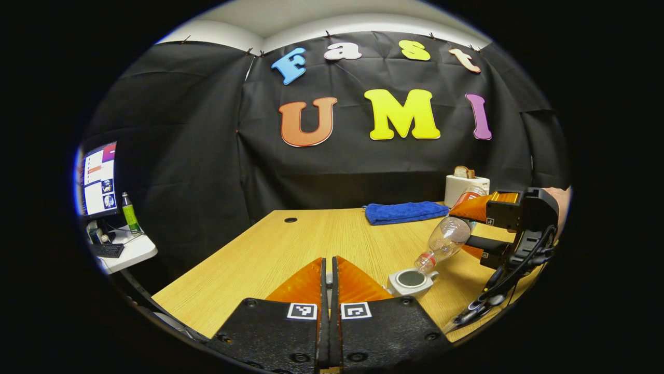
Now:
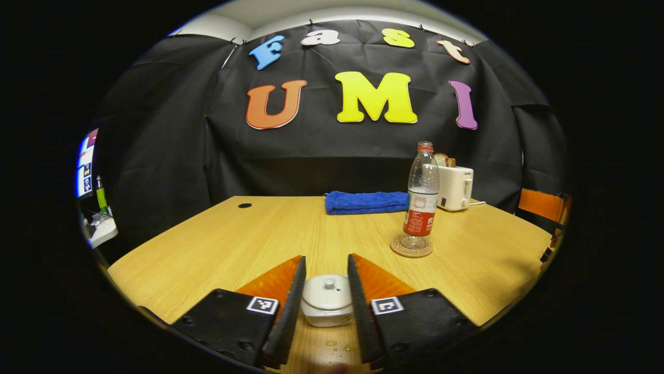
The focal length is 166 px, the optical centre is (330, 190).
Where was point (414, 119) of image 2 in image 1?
[437, 135]
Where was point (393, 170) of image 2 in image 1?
[422, 183]
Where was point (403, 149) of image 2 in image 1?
[429, 163]
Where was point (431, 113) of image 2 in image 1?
[452, 127]
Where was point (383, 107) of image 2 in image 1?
[410, 124]
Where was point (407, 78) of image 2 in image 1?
[429, 94]
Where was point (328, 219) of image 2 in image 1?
[373, 230]
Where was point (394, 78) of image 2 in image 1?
[418, 95]
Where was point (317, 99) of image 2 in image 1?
[349, 117]
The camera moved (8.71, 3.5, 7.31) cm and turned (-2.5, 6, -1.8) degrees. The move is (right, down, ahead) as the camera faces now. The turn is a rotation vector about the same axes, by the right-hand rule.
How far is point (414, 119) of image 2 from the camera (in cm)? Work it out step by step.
In image 1: (437, 135)
Lens distortion: too large to triangulate
Depth by eye ≈ 58.4 cm
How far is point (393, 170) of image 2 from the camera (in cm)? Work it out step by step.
In image 1: (422, 183)
Lens distortion: too large to triangulate
Depth by eye ≈ 64.4 cm
